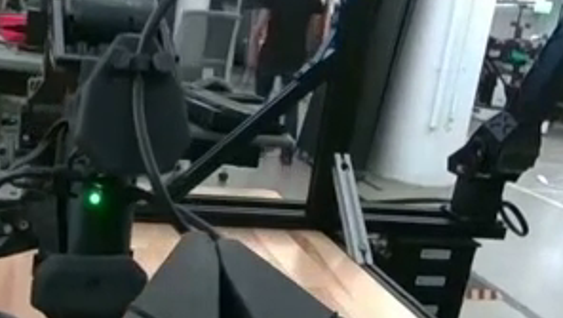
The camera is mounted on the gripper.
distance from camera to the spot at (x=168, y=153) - 33.7 centimeters
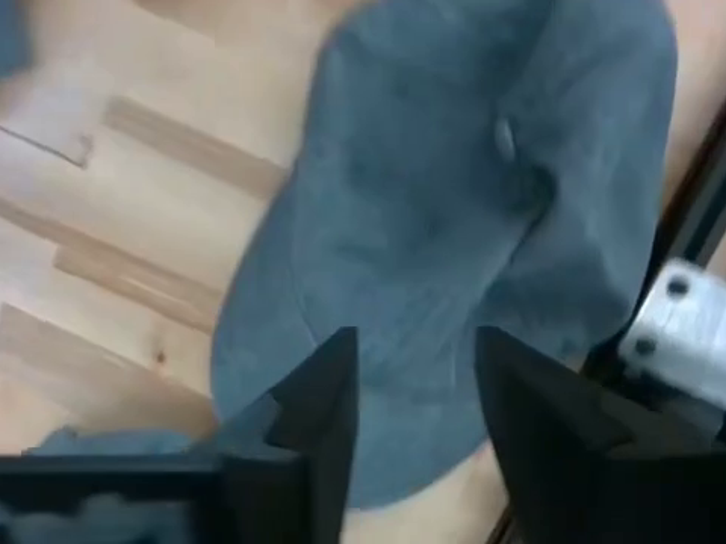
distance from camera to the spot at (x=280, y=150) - 26.8 centimeters
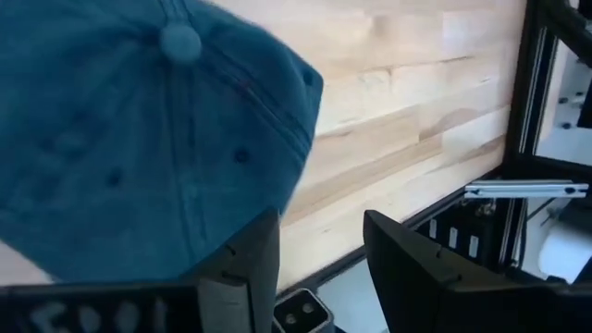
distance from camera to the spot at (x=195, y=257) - 19.4 centimeters
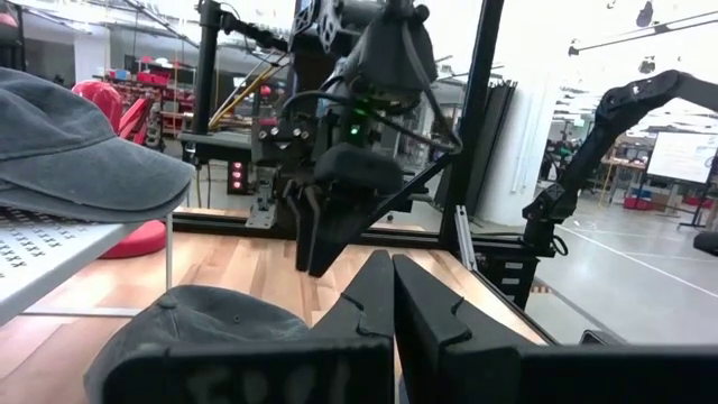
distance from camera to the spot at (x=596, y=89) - 437.2 centimeters
